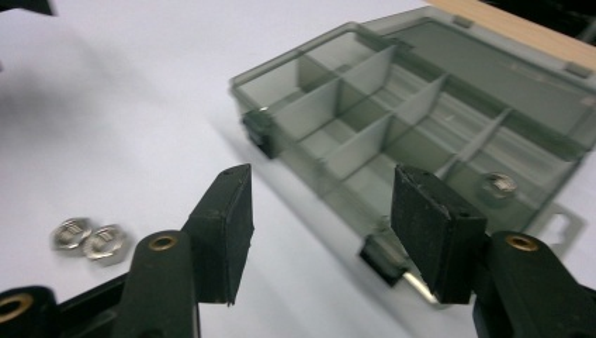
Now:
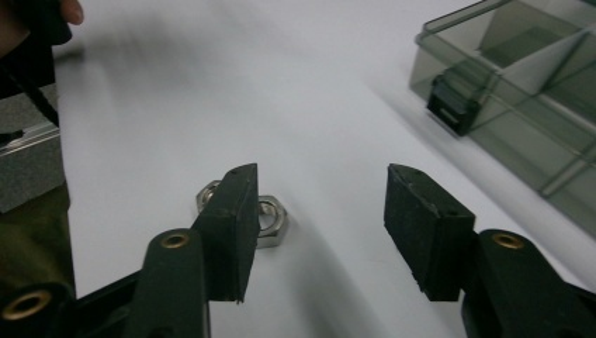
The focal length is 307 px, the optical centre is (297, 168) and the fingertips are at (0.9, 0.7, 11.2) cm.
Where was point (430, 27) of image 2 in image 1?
[238, 80]
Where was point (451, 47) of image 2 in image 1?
[249, 96]
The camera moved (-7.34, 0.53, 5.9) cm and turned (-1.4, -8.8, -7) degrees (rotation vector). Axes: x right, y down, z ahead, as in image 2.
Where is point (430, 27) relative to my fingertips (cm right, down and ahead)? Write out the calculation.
Match in image 1: (238, 80)
Lens distortion: small
Without the rotation = (238, 80) rotated by (1.4, 8.8, 7) degrees = (297, 70)
Disparity in x = 297 − 430 = -133 px
Pixels from centre = 297 − 297 = 0 px
Depth = (focal length × move right − pixels from centre × move ahead) / disparity = (307 × (-7.34) − 0 × 5.9) / (-133) = (-2253.38 − 0) / (-133) = -2253.38 / (-133) = 16.9 cm
Right of the camera = (x − centre x) × depth / focal length = (430 − 297) × 16.9 / 307 = 7.3 cm
Down from the camera = (y − centre y) × depth / focal length = (27 − 168) × 16.9 / 307 = -7.8 cm
From the fingertips = (right, down, depth) − fingertips = (7.3, -7.8, 16.9) − (0.9, 0.7, 11.2) = (6.4, -8.5, 5.7) cm
Would closing now pinch that exact spot? no
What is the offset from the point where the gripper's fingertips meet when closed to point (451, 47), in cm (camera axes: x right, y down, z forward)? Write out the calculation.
Match in image 1: (249, 96)
Lens distortion: small
Without the rotation = (249, 96) rotated by (1.4, 8.8, 7) degrees = (306, 86)
Disparity in x = 306 − 451 = -145 px
Pixels from centre = 306 − 297 = 9 px
Depth = (focal length × move right − pixels from centre × move ahead) / disparity = (307 × (-7.34) − 9 × 5.9) / (-145) = (-2253.38 − 53.1) / (-145) = -2306.48 / (-145) = 15.9 cm
Right of the camera = (x − centre x) × depth / focal length = (451 − 297) × 15.9 / 307 = 8.0 cm
Down from the camera = (y − centre y) × depth / focal length = (47 − 168) × 15.9 / 307 = -6.3 cm
From the fingertips = (right, down, depth) − fingertips = (8.0, -6.3, 15.9) − (0.9, 0.7, 11.2) = (7.1, -7.0, 4.7) cm
Would closing now pinch that exact spot? no
